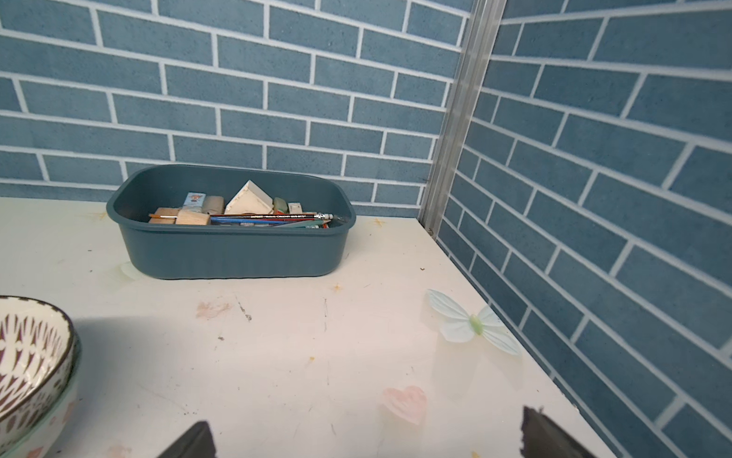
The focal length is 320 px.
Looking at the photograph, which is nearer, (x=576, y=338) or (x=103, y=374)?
(x=103, y=374)

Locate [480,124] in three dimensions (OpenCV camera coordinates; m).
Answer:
(0.182, -0.153, 0.516)

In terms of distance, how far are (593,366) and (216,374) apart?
1.199ft

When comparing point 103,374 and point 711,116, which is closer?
point 103,374

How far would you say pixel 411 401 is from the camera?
0.26 m

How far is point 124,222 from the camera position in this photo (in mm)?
283

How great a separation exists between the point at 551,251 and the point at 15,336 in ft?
1.59

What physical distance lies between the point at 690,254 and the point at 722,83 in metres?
0.12

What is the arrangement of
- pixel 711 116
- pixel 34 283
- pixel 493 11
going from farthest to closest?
1. pixel 493 11
2. pixel 34 283
3. pixel 711 116

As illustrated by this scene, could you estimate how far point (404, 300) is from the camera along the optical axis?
373mm

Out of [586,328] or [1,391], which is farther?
[586,328]

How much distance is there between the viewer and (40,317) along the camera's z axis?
0.19 m

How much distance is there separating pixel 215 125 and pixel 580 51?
473 millimetres

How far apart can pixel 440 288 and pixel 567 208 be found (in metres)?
0.17

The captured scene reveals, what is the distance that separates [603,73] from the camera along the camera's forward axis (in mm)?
340

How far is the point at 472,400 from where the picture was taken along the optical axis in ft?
0.88

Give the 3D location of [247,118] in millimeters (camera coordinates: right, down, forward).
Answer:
(-177, -151, 476)

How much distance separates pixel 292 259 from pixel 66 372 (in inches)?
8.28

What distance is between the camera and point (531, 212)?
1.356 ft

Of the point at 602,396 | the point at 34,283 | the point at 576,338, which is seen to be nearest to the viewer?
the point at 34,283

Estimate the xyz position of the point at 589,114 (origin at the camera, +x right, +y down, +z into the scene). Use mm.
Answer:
(240, -114, 351)

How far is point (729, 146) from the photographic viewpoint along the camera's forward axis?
0.24 m

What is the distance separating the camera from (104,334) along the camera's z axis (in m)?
0.25
